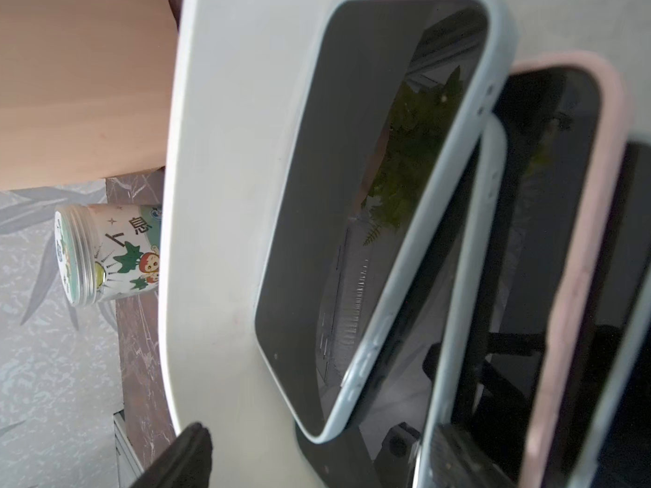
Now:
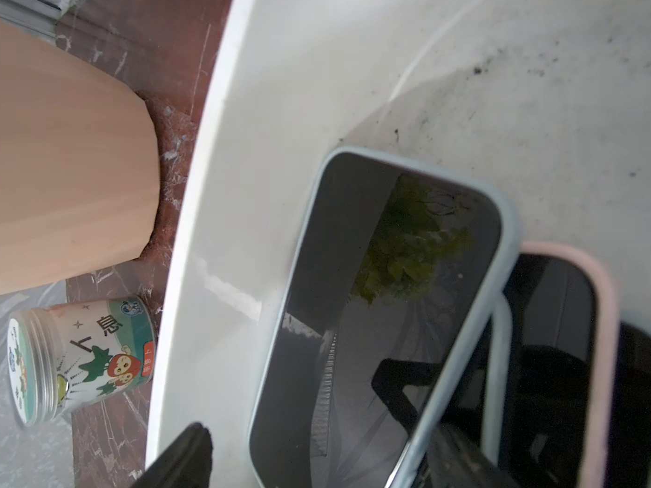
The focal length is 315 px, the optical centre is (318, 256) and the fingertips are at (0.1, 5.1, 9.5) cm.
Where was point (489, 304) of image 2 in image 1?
[475, 123]
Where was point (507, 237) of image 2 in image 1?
[493, 37]
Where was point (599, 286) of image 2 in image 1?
[605, 85]
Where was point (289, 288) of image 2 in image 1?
[288, 174]
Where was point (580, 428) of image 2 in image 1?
[567, 246]
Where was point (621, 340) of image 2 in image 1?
[625, 154]
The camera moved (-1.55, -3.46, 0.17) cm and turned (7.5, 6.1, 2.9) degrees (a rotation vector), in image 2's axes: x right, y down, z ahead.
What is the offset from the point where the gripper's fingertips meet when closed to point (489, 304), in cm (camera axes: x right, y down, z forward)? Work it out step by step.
In image 1: (475, 123)
Lens distortion: small
With the camera's turn undone = (475, 123) rotated by (-7.5, -6.1, -2.9) degrees = (424, 168)
Shift in y = 168 − 304 = -136 px
Pixels from centre = 168 − 256 = -88 px
Depth = (focal length × move down − pixels from centre × move ahead) / shift = (315 × (-3.46) − (-88) × 0.17) / (-136) = (-1089.9 − (-14.96)) / (-136) = -1074.94 / (-136) = 7.9 cm
Right of the camera = (x − centre x) × depth / focal length = (489 − 318) × 7.9 / 315 = 4.3 cm
Down from the camera = (y − centre y) × depth / focal length = (304 − 256) × 7.9 / 315 = 1.2 cm
From the fingertips = (right, down, depth) − fingertips = (4.3, 1.2, 7.9) − (0.1, 5.1, 9.5) = (4.2, -3.9, -1.6) cm
Between the fingers? no
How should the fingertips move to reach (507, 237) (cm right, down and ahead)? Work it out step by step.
In image 1: (493, 37)
Lens distortion: small
With the camera's turn undone = (493, 37) rotated by (-7.5, -6.1, -2.9) degrees = (432, 95)
Shift in y = 95 − 237 = -142 px
Pixels from centre = 95 − 256 = -161 px
Depth = (focal length × move down − pixels from centre × move ahead) / shift = (315 × (-3.46) − (-161) × 0.17) / (-142) = (-1089.9 − (-27.37)) / (-142) = -1062.53 / (-142) = 7.5 cm
Right of the camera = (x − centre x) × depth / focal length = (507 − 318) × 7.5 / 315 = 4.5 cm
Down from the camera = (y − centre y) × depth / focal length = (237 − 256) × 7.5 / 315 = -0.5 cm
From the fingertips = (right, down, depth) − fingertips = (4.5, -0.5, 7.5) − (0.1, 5.1, 9.5) = (4.4, -5.6, -2.0) cm
Between the fingers? no
